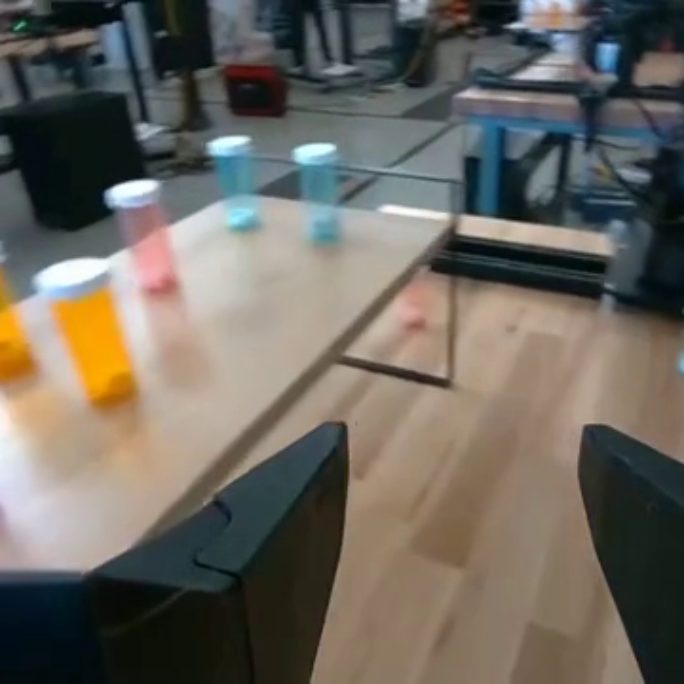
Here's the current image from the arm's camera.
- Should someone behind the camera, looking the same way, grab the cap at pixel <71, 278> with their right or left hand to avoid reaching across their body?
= left
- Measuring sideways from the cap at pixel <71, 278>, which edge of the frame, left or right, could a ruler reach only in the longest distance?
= right
